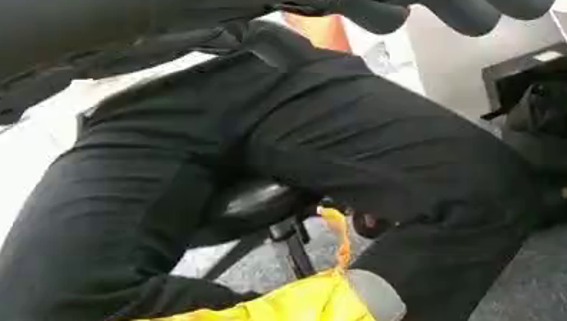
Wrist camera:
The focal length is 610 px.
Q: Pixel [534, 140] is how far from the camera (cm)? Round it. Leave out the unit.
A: 113
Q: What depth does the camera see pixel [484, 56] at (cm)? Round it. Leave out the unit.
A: 137
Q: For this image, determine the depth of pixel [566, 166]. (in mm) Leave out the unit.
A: 1113
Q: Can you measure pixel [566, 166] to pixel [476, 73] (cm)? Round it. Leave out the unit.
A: 36
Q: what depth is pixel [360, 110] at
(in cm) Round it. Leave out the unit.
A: 73
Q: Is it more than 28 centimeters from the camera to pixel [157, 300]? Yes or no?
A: yes
